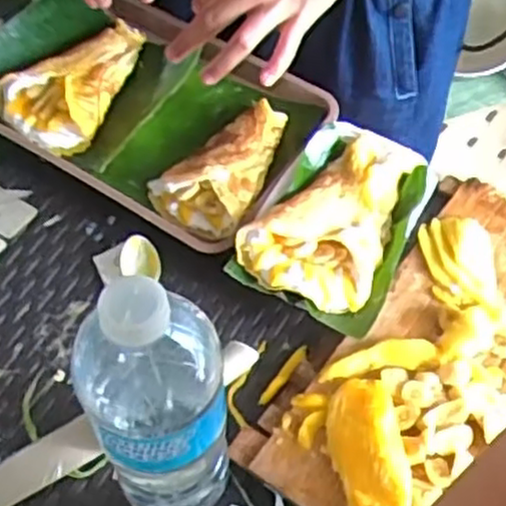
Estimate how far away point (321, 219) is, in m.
0.63
